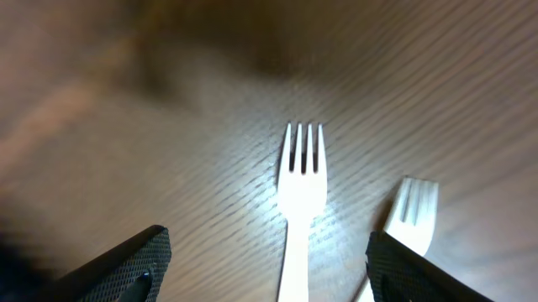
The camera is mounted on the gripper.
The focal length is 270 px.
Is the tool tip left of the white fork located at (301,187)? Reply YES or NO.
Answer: YES.
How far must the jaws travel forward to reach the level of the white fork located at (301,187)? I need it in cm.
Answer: ~5.9 centimeters.
